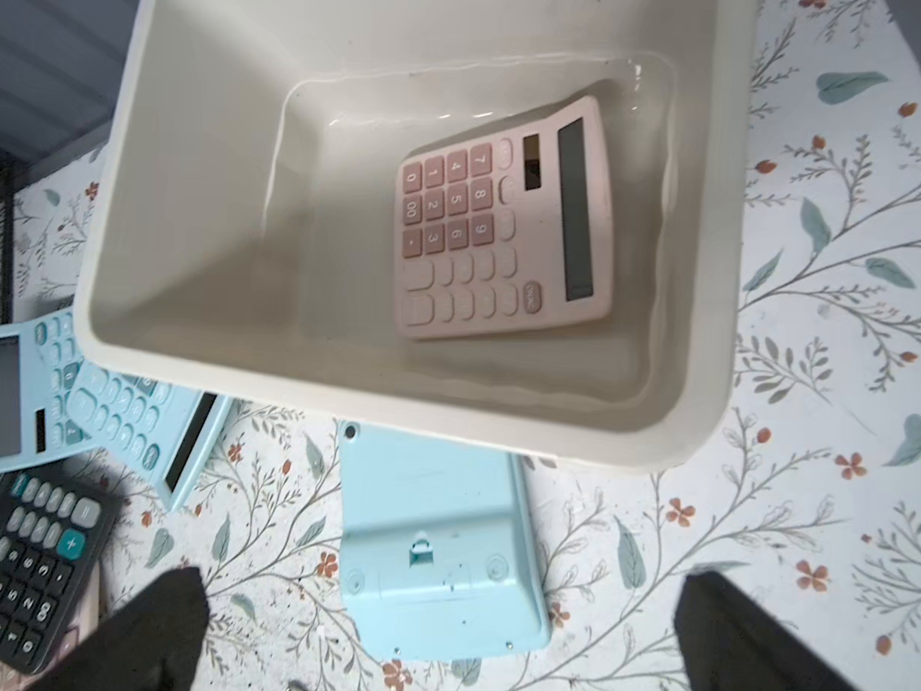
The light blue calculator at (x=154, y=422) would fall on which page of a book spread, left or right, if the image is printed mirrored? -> Right
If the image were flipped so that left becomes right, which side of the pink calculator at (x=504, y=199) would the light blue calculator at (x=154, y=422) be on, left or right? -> Right
